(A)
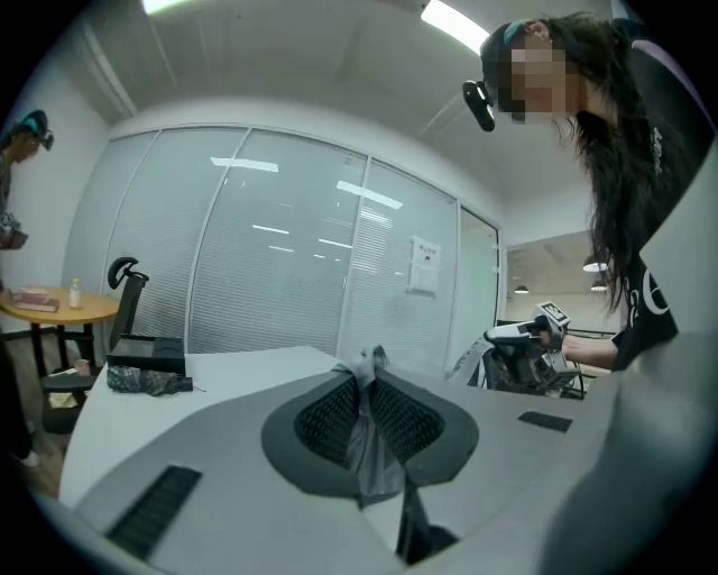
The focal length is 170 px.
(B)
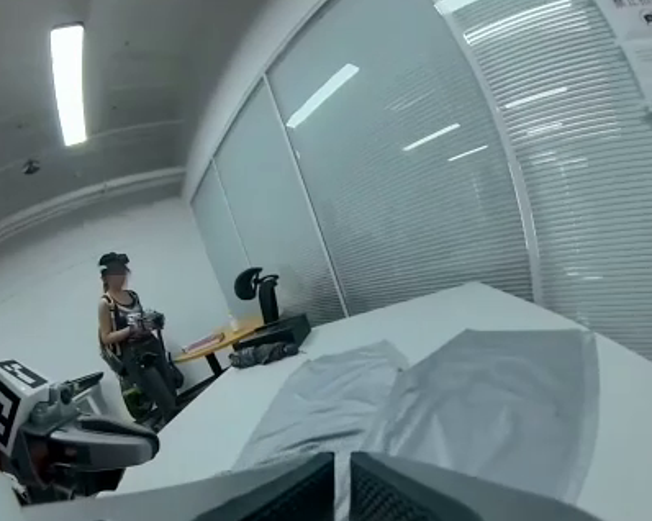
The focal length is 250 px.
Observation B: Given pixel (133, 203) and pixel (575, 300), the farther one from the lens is pixel (133, 203).
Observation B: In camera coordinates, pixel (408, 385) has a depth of 36 centimeters.
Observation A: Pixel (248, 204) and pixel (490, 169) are 337 centimeters apart.
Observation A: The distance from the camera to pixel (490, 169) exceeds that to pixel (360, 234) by 77 centimeters.
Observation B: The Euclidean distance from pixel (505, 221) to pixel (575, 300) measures 40 centimeters.
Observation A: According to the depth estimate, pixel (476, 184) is 183 centimeters from the camera.
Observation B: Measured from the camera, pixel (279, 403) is 45 centimeters away.
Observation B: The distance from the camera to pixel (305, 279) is 177 centimeters.
